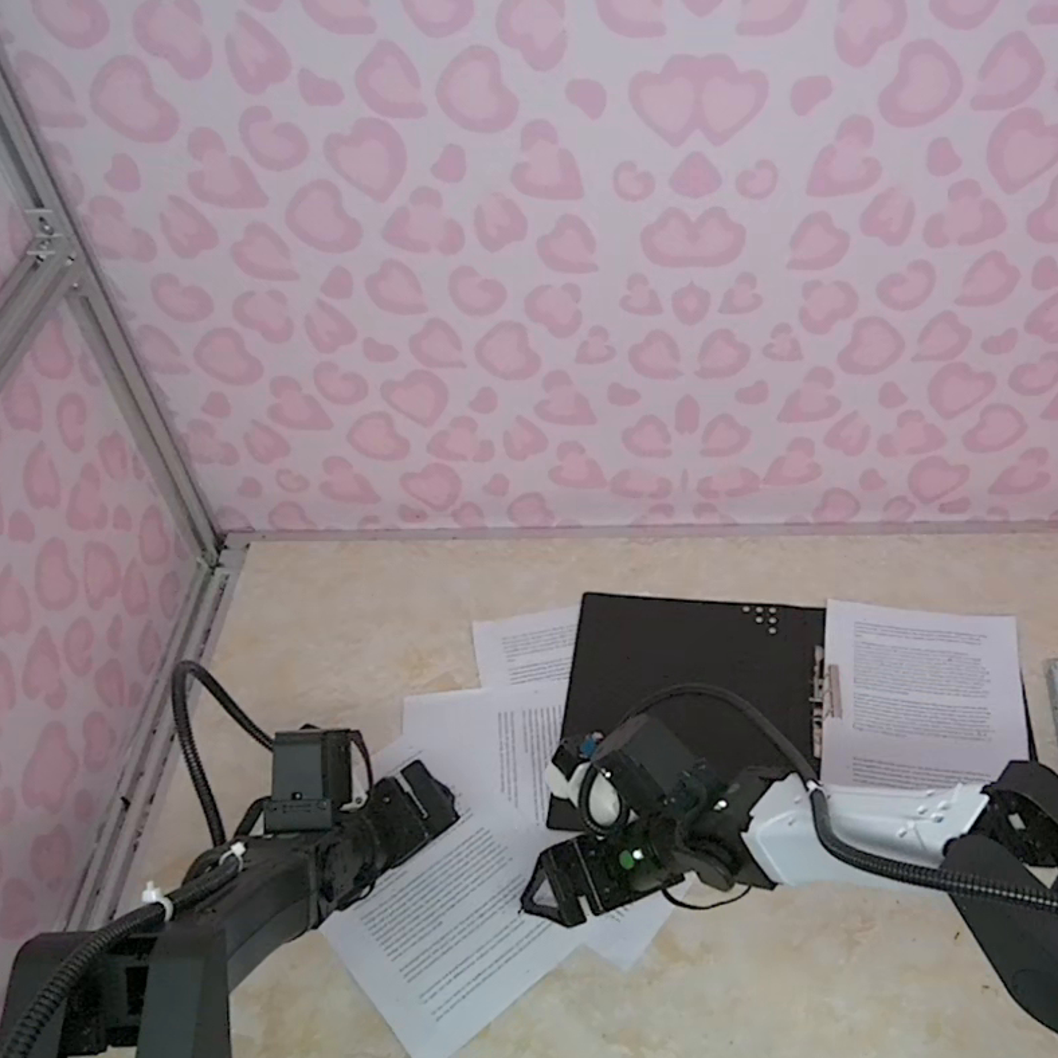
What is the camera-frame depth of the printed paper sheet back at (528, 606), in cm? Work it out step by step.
Real span ≈ 11.3 cm
Edge pixels: (479, 607), (578, 604)
Span in pixels = √((578 − 479)² + (607 − 604)²) = 99 px
Focal length ≈ 1000 px
Distance from the camera = focal length × real span ÷ span in pixels = 1000 × 11.3 ÷ 99 = 114.1 cm
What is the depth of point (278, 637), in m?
1.150
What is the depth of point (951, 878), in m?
0.528
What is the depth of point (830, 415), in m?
1.141
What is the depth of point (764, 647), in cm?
112.3
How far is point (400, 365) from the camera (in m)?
1.088
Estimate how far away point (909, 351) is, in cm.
108.7
